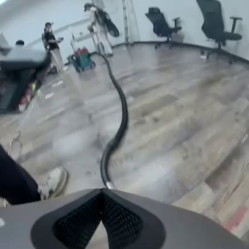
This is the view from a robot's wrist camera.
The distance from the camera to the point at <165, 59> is 169.8 centimetres.
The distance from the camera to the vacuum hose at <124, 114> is 75.6 centimetres.
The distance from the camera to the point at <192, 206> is 33.6 centimetres.
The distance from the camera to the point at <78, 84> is 155.8 centimetres.
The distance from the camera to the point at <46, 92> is 176.4 centimetres.
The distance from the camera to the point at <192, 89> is 90.3 centimetres.
